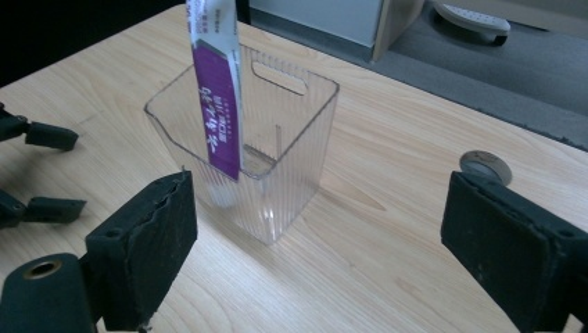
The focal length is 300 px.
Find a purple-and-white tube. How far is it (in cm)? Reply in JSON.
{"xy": [218, 118], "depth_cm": 23.5}
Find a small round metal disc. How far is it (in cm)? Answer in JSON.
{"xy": [486, 167], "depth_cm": 30.9}
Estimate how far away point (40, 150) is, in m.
0.326
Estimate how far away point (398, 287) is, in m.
0.236
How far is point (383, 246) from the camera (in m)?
0.257
